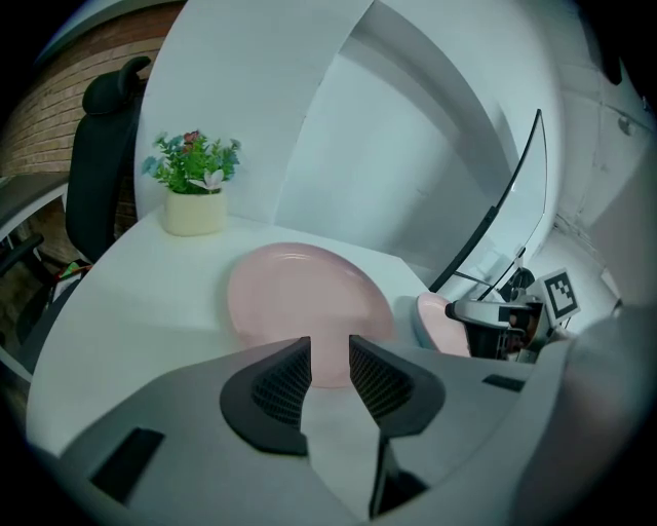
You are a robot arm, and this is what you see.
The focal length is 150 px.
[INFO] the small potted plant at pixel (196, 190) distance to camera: 198 mm
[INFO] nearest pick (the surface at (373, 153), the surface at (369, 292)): the surface at (369, 292)
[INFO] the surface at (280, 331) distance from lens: 177 mm
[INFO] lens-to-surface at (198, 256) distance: 205 mm
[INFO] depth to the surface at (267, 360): 71 mm
